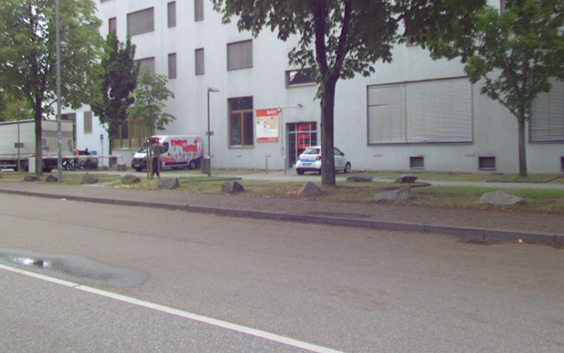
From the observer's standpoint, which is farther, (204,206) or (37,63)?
(37,63)

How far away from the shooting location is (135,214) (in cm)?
1282

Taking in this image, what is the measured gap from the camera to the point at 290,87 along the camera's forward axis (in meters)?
35.0

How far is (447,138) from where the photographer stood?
29539 millimetres

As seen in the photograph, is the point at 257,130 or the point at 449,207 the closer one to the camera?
the point at 449,207

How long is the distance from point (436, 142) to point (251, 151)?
1242 cm

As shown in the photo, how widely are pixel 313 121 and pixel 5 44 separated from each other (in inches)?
714

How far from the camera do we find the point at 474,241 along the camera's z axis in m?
9.21

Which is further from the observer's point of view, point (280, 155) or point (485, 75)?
point (280, 155)

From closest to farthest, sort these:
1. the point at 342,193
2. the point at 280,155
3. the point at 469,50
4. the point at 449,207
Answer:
the point at 449,207, the point at 342,193, the point at 469,50, the point at 280,155

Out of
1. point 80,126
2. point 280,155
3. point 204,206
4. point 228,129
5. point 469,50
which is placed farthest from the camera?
point 80,126

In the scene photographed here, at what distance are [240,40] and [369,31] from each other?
2106 centimetres

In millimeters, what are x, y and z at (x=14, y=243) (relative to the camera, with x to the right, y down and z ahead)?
(-4555, 1119, 8834)

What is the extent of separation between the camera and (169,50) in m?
40.9

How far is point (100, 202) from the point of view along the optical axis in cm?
1536

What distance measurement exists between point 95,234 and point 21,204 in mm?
7152

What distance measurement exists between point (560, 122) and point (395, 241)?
2115 centimetres

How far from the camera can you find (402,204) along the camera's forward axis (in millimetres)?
12834

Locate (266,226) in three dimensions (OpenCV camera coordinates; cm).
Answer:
(-34, 95, 1073)

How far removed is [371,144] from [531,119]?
967 centimetres

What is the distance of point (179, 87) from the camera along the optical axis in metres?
40.4

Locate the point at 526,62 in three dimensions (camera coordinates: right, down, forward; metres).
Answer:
(10.39, -4.74, 24.05)

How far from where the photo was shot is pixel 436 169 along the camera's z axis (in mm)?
29866
